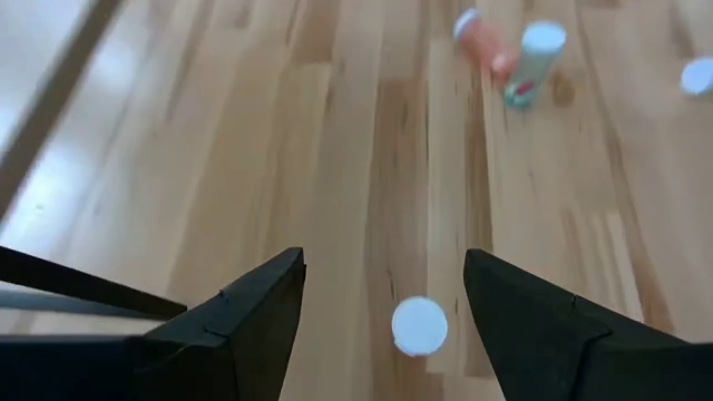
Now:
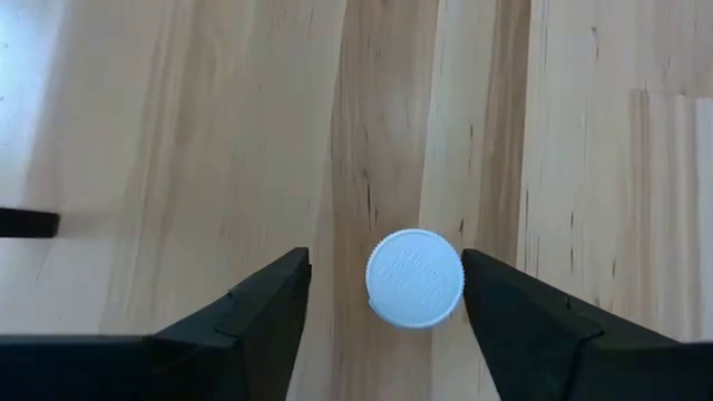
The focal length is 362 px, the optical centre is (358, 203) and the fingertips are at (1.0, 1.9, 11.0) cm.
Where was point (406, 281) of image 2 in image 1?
[417, 328]
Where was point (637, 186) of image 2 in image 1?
[577, 275]
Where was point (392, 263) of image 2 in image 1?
[408, 320]
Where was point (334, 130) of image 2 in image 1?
[367, 240]
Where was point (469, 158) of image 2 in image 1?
[457, 256]
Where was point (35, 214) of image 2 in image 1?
[173, 303]
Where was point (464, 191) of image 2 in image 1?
[455, 278]
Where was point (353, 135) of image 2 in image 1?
[379, 241]
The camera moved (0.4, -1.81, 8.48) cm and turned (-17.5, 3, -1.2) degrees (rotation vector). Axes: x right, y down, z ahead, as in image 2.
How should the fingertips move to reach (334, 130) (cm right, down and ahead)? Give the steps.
In image 1: (367, 240)
Lens distortion: small
Corrected for the turn = (367, 240) rotated by (17.5, -3, 1.2) degrees = (348, 128)
Parallax in x = 348 - 334 = 14 px
Pixels from centre = 348 - 358 = -10 px
Depth = (focal length * move right - pixels from centre * move ahead) / parallax = (362 * 0.4 - (-10) * 8.48) / 14 = (144.8 - (-84.8)) / 14 = 229.6 / 14 = 16.4 cm
Right of the camera = (x - centre x) * depth / focal length = (334 - 358) * 16.4 / 362 = -1.1 cm
Down from the camera = (y - centre y) * depth / focal length = (130 - 203) * 16.4 / 362 = -3.3 cm
From the fingertips = (right, down, depth) - fingertips = (-1.1, -3.3, 16.4) - (1.0, 1.9, 11.0) = (-2.1, -5.2, 5.4) cm
Is that point where the fingertips would close? no
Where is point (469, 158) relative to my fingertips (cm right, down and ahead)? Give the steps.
In image 1: (457, 256)
Lens distortion: small
Corrected for the turn = (457, 256) rotated by (17.5, -3, 1.2) degrees = (437, 146)
Parallax in x = 437 - 469 = -32 px
Pixels from centre = 437 - 358 = 79 px
Depth = (focal length * move right - pixels from centre * move ahead) / parallax = (362 * 0.4 - 79 * 8.48) / (-32) = (144.8 - 669.92) / (-32) = -525.12 / (-32) = 16.4 cm
Right of the camera = (x - centre x) * depth / focal length = (469 - 358) * 16.4 / 362 = 5.0 cm
Down from the camera = (y - centre y) * depth / focal length = (158 - 203) * 16.4 / 362 = -2.0 cm
From the fingertips = (right, down, depth) - fingertips = (5.0, -2.0, 16.4) - (1.0, 1.9, 11.0) = (4.0, -3.9, 5.4) cm
Is that point where the fingertips would close? no
